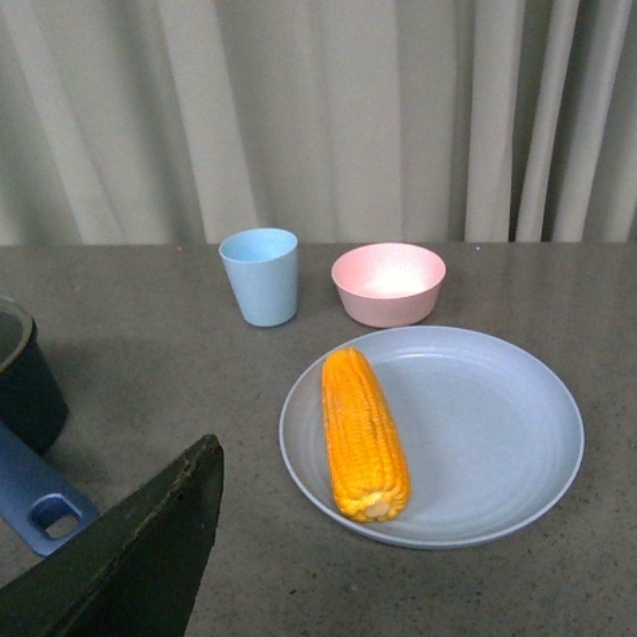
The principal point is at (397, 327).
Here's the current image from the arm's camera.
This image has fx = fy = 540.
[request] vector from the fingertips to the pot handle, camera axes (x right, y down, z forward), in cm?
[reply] -18.6, 6.3, 16.0
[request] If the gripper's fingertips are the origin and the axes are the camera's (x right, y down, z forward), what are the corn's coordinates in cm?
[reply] -2.6, 6.8, 23.4
